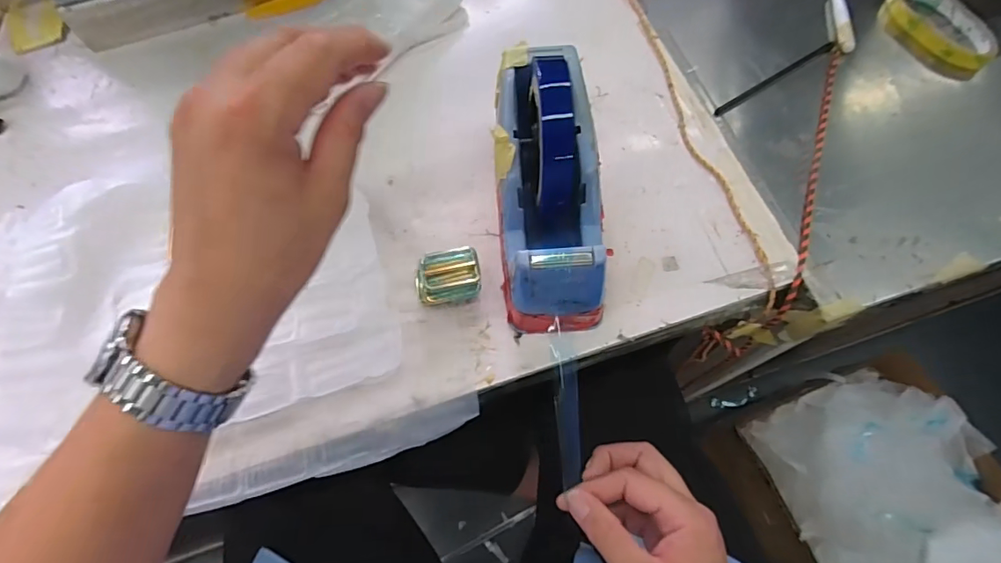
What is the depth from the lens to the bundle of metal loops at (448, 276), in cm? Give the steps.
Opposite edges: (415, 276), (481, 276)
True size across the line of sight ≈ 5.1 cm
Apparent size = 481 − 415 = 66 px
Focal length ≈ 500 px
Distance from the camera = focal length × true size / apparent size = 500 × 5.1 / 66 = 38.6 cm
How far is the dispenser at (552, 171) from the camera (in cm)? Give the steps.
Opposite edges: (541, 47), (561, 330)
True size across the line of sight ≈ 21.2 cm
Apparent size = √((561 − 541)² + (330 − 47)²) = 284 px
Distance from the camera = focal length × true size / apparent size = 500 × 21.2 / 284 = 37.3 cm
